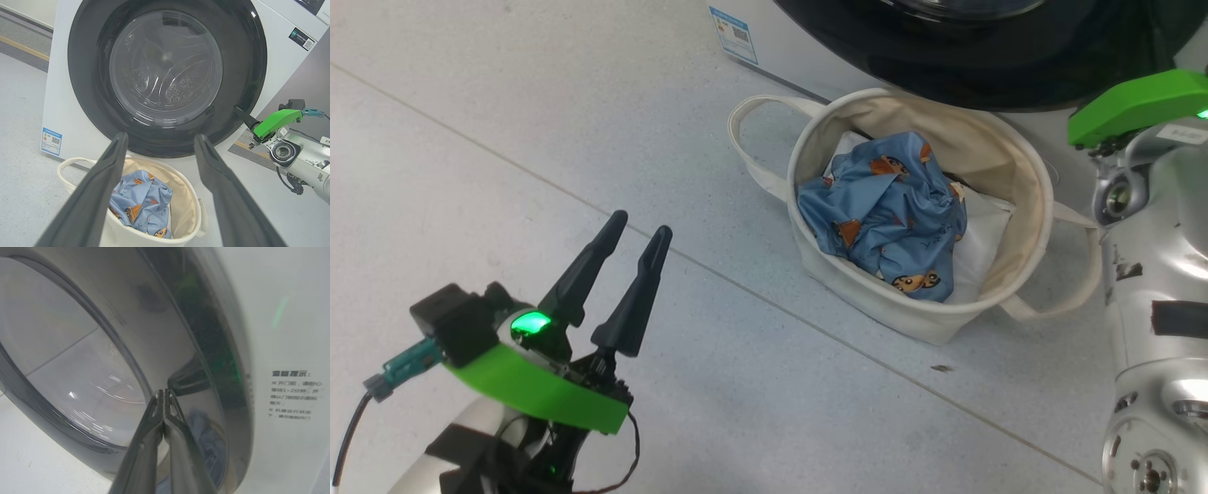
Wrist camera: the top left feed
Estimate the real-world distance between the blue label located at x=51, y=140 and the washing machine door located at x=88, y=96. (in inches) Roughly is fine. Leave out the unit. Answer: 11
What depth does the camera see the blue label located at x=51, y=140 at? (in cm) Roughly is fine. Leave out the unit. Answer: 59
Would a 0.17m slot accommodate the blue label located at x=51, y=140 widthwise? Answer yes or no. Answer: yes
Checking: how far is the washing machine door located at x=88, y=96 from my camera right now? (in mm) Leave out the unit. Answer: 453
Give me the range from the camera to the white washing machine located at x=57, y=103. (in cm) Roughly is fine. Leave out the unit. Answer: 51
